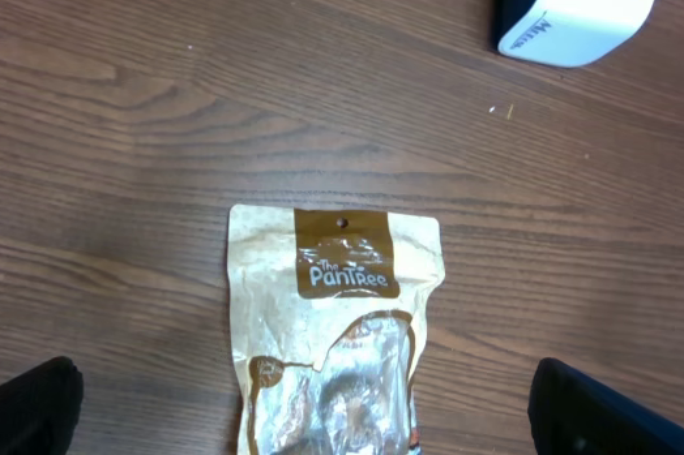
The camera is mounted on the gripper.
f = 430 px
(1) Horizontal and vertical move so the jaws point at the scanner at <572, 26>?
Solution: Right: 19.3 cm, up: 7.2 cm.
(2) Let me know the depth of the scanner at <572, 26>.
Solution: 29.8 cm.
(3) how far left-right is the pouch at <330, 321> relative to the hand
Solution: Right: 2.0 cm.
